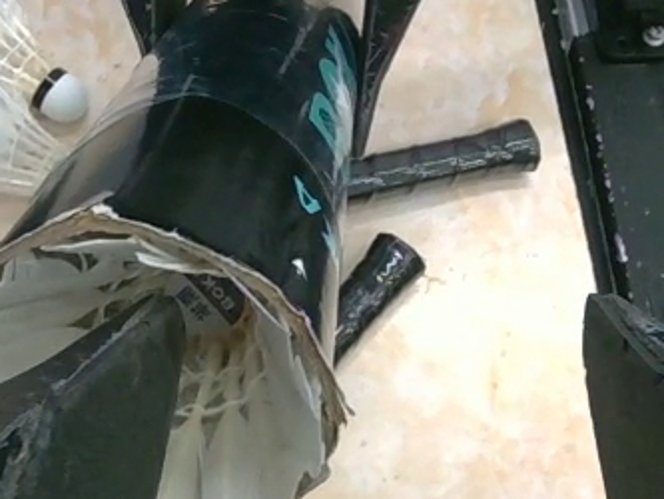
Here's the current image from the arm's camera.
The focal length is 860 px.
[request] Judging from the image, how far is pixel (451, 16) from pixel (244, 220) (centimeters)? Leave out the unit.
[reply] 41.7
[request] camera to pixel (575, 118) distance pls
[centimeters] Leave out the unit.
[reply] 52.1
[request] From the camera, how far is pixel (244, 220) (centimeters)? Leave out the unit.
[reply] 15.1
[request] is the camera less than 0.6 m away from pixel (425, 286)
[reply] yes
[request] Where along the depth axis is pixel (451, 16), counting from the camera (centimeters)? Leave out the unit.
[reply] 53.2
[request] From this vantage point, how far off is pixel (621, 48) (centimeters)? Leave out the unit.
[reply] 51.5
